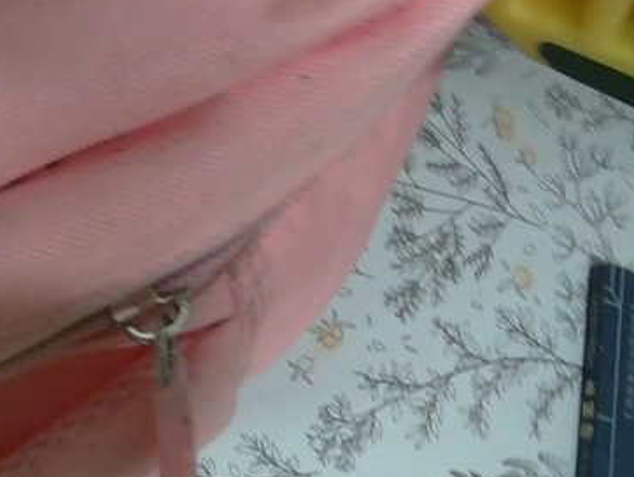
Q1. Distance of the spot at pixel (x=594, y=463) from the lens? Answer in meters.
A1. around 0.277 m

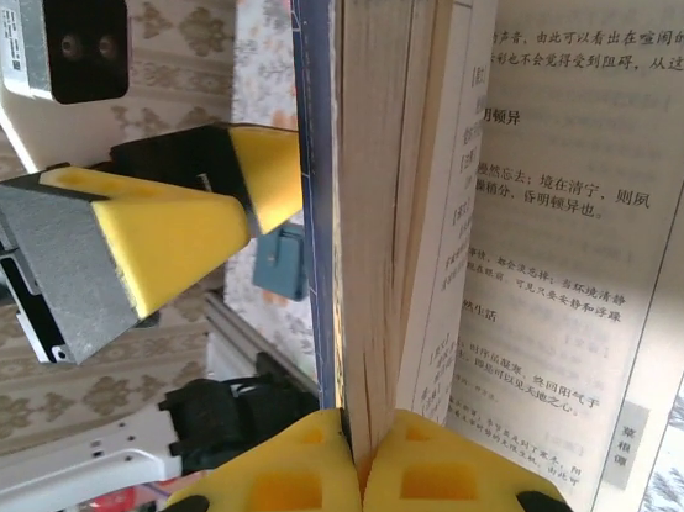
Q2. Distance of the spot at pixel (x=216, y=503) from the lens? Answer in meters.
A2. around 0.061 m

